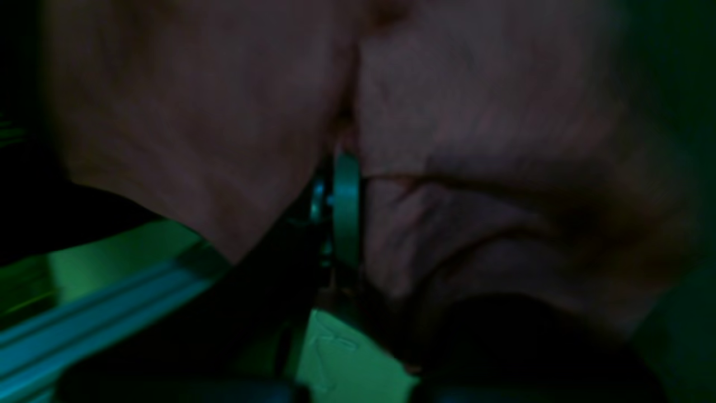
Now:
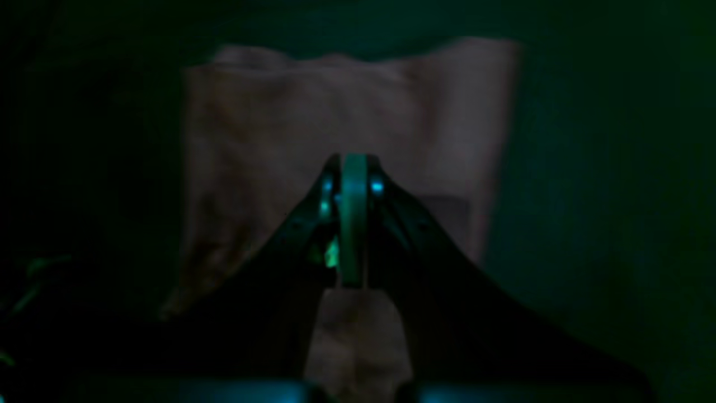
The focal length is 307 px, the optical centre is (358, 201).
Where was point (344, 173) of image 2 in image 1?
on the gripper
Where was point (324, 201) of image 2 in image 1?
on the gripper
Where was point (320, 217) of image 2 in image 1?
on the gripper
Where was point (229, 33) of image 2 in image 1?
out of view
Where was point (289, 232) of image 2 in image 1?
on the gripper
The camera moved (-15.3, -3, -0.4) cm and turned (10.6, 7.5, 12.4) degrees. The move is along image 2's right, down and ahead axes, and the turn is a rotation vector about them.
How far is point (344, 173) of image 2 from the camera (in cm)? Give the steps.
Match in image 1: it moves with the camera, so can't triangulate
Depth ≈ 9.2 cm
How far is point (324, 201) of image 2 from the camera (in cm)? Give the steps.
Match in image 1: it moves with the camera, so can't triangulate
Depth ≈ 8.5 cm
